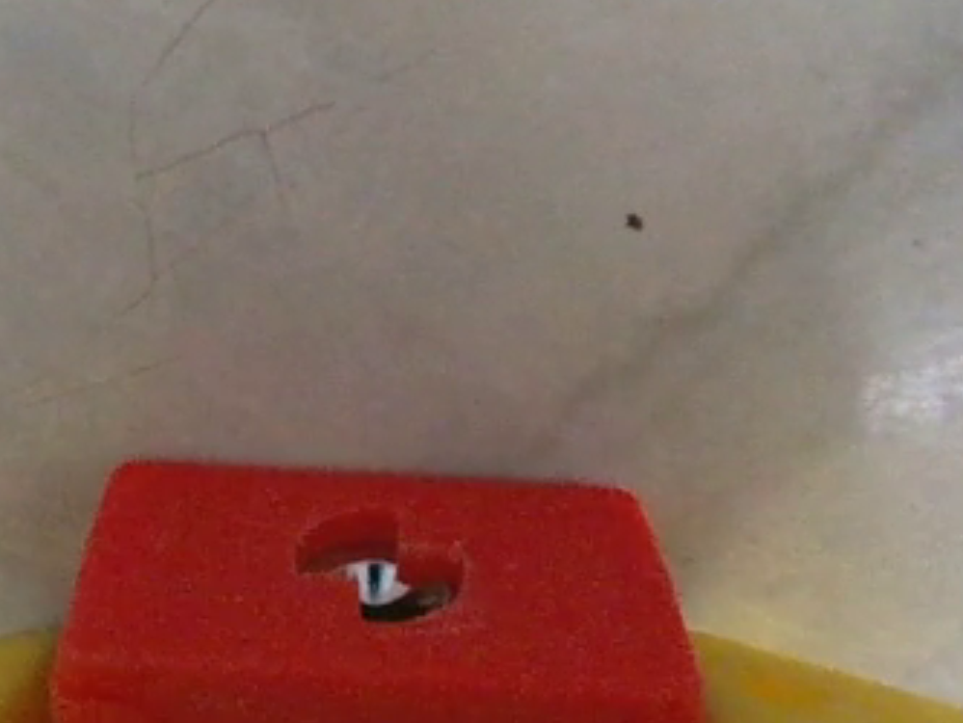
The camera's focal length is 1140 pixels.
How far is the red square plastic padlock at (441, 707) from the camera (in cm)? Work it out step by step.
Physical size ~ 3.8 cm
Opposite edges: (56, 707), (698, 707)
Size in the image = 698 - 56 = 642 px
Distance = focal length * physical size / size in the image = 1140 * 3.8 / 642 = 6.7 cm
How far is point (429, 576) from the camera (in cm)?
7.6
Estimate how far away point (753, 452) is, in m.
0.08
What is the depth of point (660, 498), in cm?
8.4
